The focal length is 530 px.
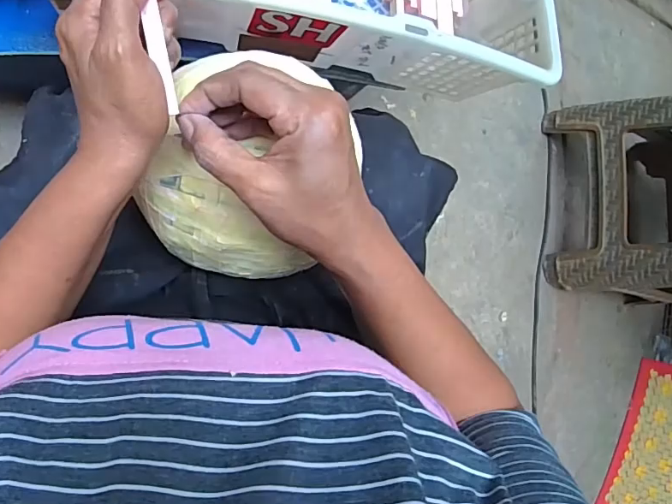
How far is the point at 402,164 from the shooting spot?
0.442 m

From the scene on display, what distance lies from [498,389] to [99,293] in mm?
297

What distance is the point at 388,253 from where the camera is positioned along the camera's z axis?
0.954 feet

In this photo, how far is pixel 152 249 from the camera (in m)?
0.378

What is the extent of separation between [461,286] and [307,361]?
0.775 m

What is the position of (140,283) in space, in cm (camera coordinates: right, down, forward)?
(-14.6, 2.4, 37.6)

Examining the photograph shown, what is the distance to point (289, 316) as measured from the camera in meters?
0.402

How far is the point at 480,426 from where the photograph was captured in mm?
313

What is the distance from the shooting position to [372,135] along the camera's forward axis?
43.3 centimetres

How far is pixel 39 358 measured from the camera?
19.2 centimetres

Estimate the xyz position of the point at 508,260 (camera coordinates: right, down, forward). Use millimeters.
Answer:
(343, 13, 997)

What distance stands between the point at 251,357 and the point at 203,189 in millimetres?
131

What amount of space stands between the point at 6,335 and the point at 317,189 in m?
0.183

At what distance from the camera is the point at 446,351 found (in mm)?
317

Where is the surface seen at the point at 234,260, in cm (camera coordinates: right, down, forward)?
(-6.7, 0.6, 34.3)

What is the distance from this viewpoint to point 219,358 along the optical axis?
0.702 feet
